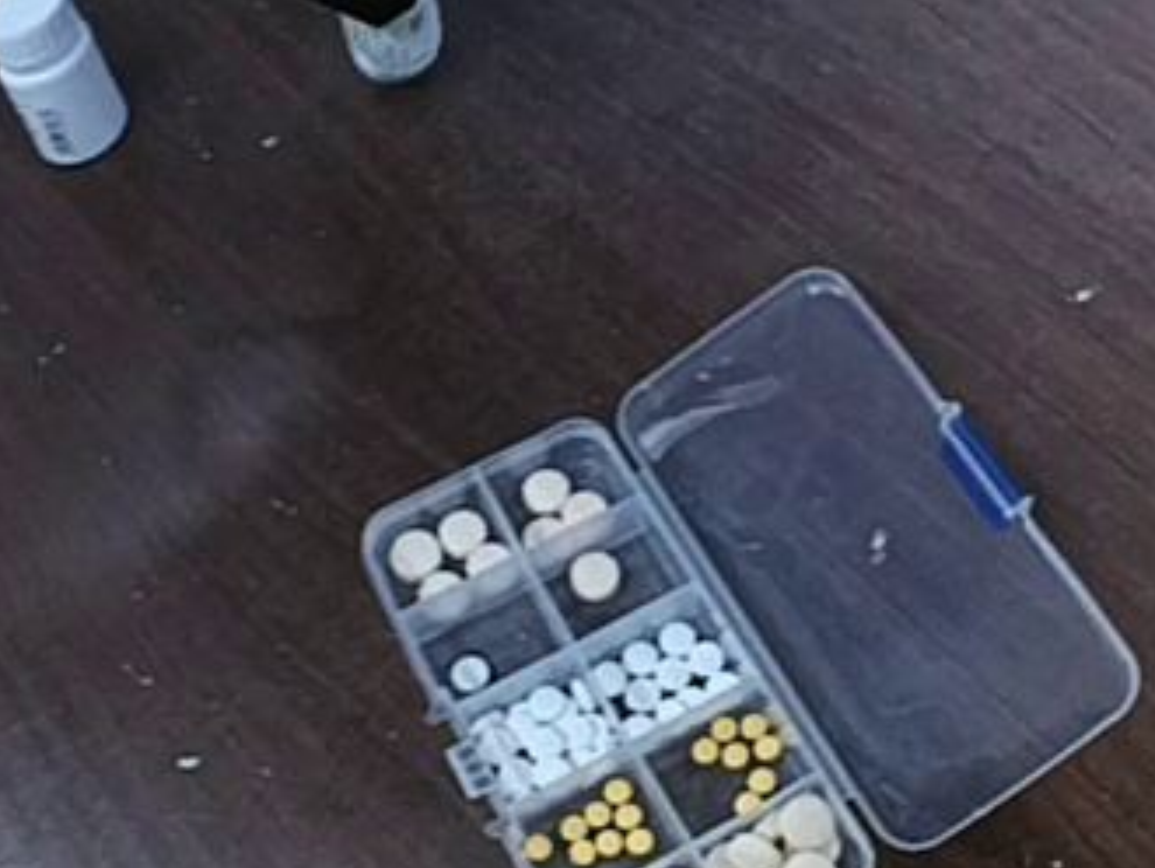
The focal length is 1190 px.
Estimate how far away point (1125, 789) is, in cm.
24.9
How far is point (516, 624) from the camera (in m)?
0.273
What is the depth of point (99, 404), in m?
0.307
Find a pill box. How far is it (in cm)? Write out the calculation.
Location: (810, 509)
Edges: (494, 812), (1028, 498)
Span in the image = √((1028 − 494)² + (812 − 498)²) = 619 px
Real span ≈ 13.7 cm
Distance = focal length × real span ÷ span in the image = 1190 × 13.7 ÷ 619 = 26.3 cm
